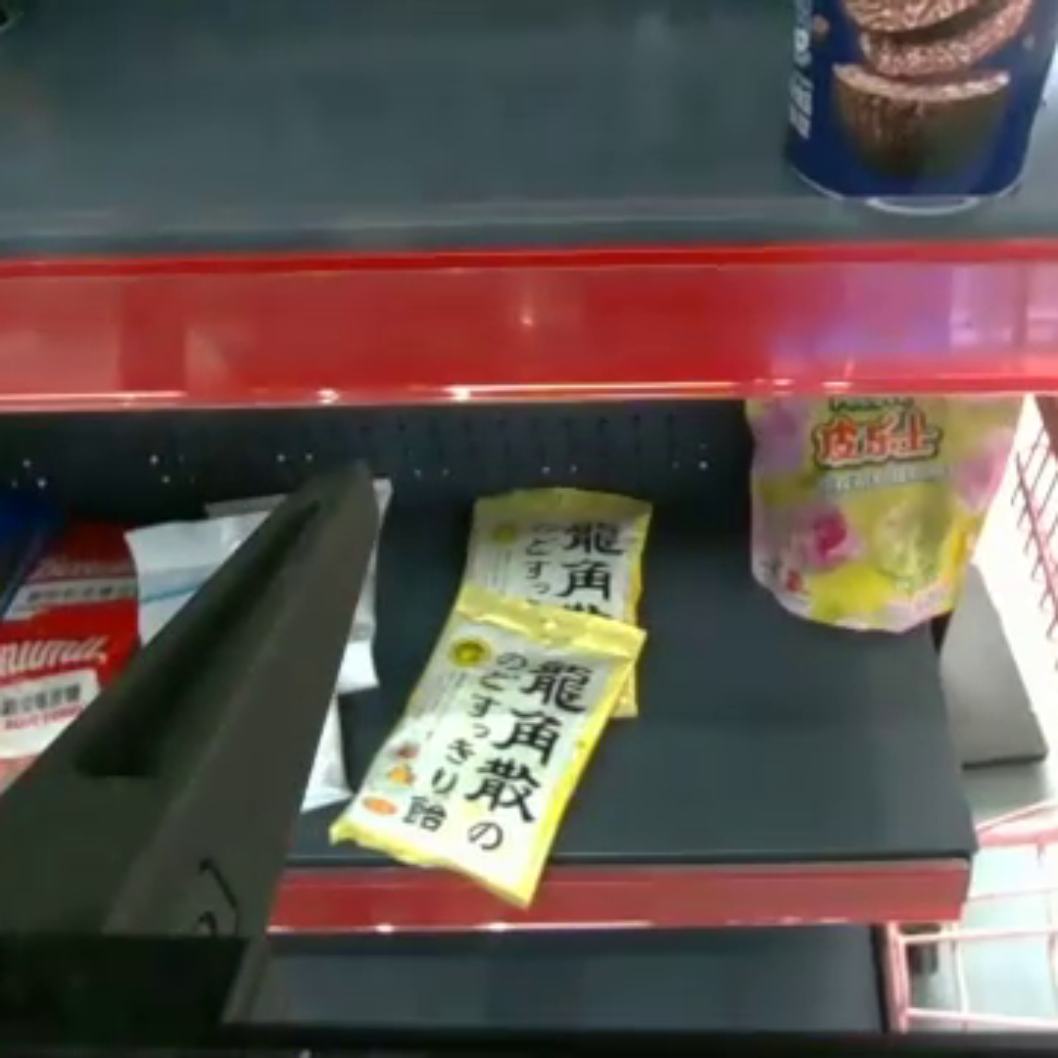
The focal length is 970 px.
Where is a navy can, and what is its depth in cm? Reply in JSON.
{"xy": [921, 72], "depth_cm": 22.0}
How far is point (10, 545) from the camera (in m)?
0.731
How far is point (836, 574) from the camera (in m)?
0.667
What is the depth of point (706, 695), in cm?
67.2
